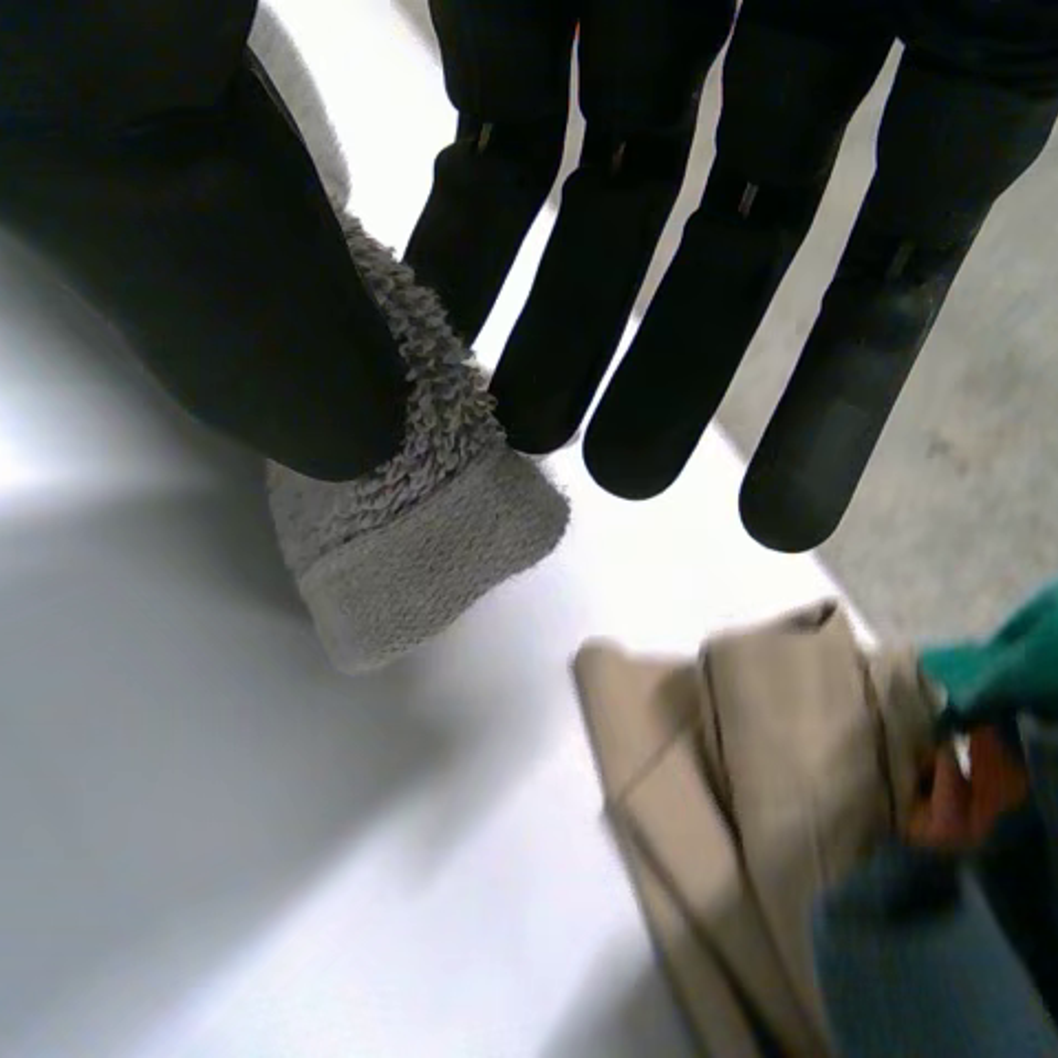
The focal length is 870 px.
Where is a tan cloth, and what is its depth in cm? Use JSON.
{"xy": [759, 765], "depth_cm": 20.6}
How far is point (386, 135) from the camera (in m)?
0.452
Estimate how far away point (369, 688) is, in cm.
20.0
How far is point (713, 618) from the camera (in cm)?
37.1
